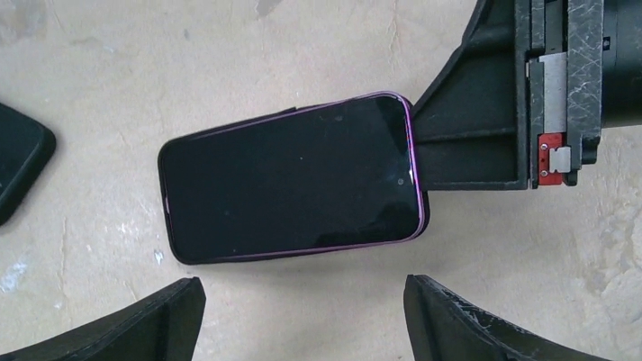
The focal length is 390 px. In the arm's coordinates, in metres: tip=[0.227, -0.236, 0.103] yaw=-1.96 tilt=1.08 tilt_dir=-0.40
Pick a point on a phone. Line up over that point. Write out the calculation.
Phone: at (289, 184)
Spot straight below the gripper: (308, 298)
Gap right in the picture ≈ -0.009 m
Gap up in the picture ≈ 0.051 m
Picture right, in the arm's axes = (cos(yaw), sin(yaw)) = (cos(-1.96), sin(-1.96)) = (-0.379, -0.925)
Picture up, in the arm's axes = (-sin(yaw), cos(yaw)) = (0.925, -0.379)
Move = gap right · picture right + gap up · picture up = -0.009 · (-0.379, -0.925) + 0.051 · (0.925, -0.379) = (0.051, -0.011) m
New position = tip + move = (0.227, -0.236) + (0.051, -0.011) = (0.278, -0.247) m
Length of the move = √(0.051² + (-0.011)²) = 0.052 m
Lined up already (within 0.02 m)? 0.052 ≥ 0.02, so no
